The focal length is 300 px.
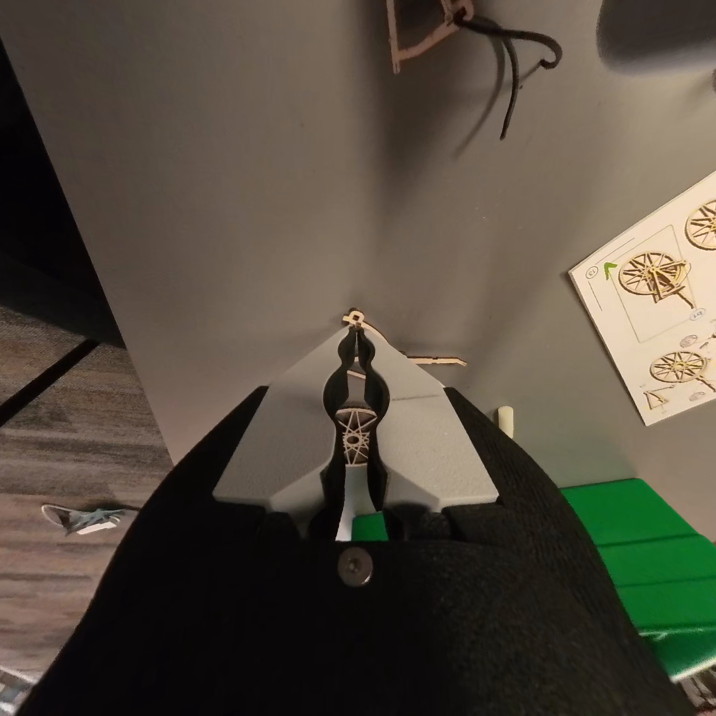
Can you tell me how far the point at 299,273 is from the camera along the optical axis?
0.153 metres

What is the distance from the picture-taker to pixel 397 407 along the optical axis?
0.088m

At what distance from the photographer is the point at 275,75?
110 millimetres

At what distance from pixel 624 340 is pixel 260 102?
225 mm

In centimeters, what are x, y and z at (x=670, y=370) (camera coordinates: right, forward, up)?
(20.3, 19.5, -0.8)

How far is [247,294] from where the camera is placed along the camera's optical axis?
159mm

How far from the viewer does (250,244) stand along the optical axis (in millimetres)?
144

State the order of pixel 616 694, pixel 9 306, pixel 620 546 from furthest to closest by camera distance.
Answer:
1. pixel 9 306
2. pixel 620 546
3. pixel 616 694

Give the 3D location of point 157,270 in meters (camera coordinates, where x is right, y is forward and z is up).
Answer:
(-0.101, 0.150, 0.044)

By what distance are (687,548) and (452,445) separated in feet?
0.911

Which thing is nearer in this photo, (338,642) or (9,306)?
(338,642)

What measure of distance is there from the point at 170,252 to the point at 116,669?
0.152 meters

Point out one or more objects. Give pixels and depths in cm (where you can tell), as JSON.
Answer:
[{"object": "small white peg", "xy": [505, 420]}, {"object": "black cord", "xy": [515, 34]}, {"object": "small spoked wooden wheel", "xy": [354, 437], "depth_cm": 22.8}, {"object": "grey table", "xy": [232, 194], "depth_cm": 13.2}]

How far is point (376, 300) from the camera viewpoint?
0.163m

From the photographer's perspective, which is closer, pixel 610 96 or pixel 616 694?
pixel 616 694

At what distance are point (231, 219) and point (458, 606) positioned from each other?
15.5 centimetres

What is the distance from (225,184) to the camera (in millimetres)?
130

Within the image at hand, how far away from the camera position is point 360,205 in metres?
0.135
